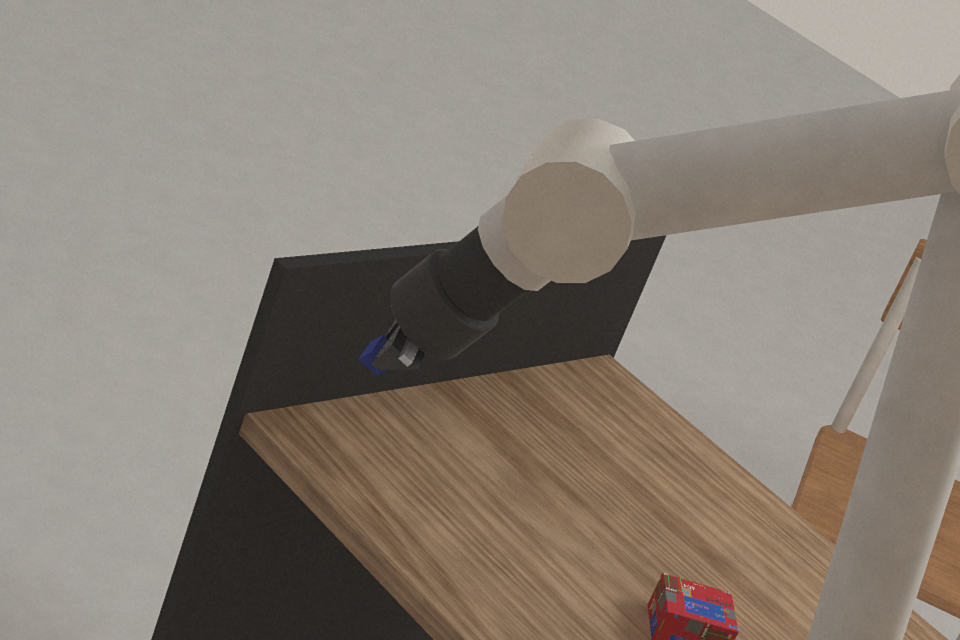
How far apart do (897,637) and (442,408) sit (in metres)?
0.749

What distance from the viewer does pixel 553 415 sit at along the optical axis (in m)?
2.165

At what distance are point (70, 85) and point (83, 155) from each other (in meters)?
0.378

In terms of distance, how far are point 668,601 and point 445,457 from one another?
310 millimetres

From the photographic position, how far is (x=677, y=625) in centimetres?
182.7

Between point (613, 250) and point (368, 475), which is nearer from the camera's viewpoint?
point (613, 250)

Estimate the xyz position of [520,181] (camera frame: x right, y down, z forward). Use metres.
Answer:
(0.029, -0.098, 1.320)

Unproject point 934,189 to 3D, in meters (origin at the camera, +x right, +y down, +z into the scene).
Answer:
(0.317, -0.091, 1.302)

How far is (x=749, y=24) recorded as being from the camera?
7.162 meters

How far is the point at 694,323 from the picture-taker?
15.346 feet

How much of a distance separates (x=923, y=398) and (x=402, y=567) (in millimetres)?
627

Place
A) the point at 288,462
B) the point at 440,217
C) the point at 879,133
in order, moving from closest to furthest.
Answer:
the point at 879,133 < the point at 288,462 < the point at 440,217

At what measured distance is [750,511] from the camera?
2.126 m

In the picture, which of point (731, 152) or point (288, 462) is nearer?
point (731, 152)

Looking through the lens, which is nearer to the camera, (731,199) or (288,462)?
(731,199)

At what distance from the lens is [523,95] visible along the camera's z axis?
5.670 m

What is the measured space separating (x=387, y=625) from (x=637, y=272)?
0.551 metres

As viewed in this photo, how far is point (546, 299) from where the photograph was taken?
2.188 m

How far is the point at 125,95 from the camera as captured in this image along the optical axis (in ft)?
15.463

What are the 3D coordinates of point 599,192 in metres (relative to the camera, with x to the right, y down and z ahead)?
(0.084, -0.090, 1.310)

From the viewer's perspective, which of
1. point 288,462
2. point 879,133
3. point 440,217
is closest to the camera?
point 879,133

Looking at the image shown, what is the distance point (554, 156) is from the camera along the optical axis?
1.320 meters

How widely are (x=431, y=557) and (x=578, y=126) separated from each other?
1.987ft
